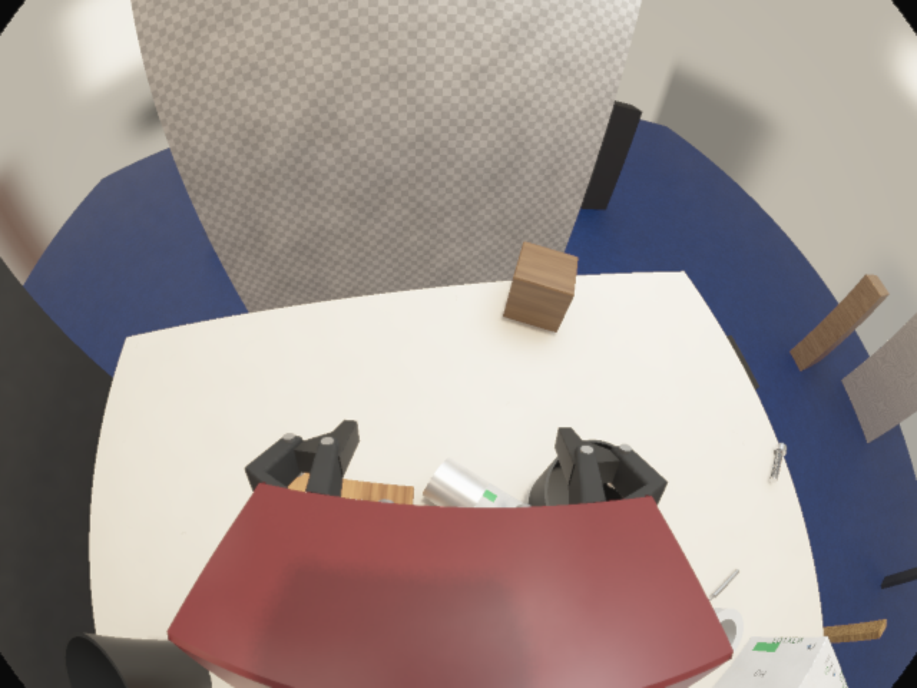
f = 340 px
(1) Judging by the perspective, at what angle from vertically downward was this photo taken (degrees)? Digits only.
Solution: 34
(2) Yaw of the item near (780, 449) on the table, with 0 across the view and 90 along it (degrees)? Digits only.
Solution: 47
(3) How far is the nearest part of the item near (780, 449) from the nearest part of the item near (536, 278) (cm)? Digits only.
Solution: 28.5
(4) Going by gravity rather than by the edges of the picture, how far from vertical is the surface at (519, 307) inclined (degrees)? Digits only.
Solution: 0
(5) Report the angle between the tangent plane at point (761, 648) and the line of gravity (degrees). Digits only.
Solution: 0
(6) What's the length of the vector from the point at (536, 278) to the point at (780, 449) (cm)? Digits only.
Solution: 32.9
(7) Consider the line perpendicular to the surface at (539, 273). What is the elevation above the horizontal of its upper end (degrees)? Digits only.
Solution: 90
